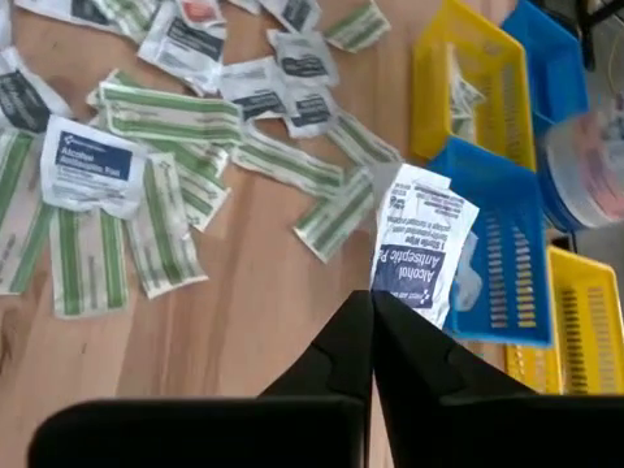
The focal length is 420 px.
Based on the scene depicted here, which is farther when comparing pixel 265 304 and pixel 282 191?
pixel 282 191

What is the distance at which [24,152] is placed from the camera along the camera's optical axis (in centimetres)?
22.3

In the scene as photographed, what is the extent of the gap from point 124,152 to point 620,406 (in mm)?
260

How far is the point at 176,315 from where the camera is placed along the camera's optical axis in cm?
24.5

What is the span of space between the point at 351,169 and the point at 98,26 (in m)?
0.19

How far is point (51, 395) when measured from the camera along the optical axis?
20.8 centimetres

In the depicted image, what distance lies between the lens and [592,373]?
1.261 feet

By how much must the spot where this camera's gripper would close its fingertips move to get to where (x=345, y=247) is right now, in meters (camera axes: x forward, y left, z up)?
(0.207, -0.008, 0.008)

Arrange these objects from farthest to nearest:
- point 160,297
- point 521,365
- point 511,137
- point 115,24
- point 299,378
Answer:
point 511,137
point 521,365
point 115,24
point 160,297
point 299,378

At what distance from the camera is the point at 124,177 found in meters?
0.24

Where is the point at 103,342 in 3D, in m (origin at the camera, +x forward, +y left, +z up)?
(0.224, 0.108, -0.057)

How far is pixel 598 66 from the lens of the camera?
2618mm

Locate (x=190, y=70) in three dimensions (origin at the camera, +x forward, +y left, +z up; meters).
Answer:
(0.284, 0.081, 0.109)

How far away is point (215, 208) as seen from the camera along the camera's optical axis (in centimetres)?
27.1

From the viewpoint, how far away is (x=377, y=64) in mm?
383

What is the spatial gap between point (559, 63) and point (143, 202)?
508 millimetres

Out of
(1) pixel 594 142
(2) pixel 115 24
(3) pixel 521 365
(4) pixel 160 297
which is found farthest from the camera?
(3) pixel 521 365

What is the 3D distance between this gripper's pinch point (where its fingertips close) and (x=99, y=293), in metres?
0.17

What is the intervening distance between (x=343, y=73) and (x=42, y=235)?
256 millimetres

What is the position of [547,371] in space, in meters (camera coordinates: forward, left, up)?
(0.323, -0.188, -0.110)

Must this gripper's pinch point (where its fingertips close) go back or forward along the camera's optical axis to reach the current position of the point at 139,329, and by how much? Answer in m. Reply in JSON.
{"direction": "forward", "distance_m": 0.126}

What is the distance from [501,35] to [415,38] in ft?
0.27

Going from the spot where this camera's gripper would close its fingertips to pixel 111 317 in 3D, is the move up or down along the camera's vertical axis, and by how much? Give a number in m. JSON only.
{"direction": "down", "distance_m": 0.026}

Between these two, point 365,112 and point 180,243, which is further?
point 365,112

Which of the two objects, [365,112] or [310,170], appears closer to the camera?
[310,170]

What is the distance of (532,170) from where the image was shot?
0.36 meters

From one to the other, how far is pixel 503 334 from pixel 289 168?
0.22 m
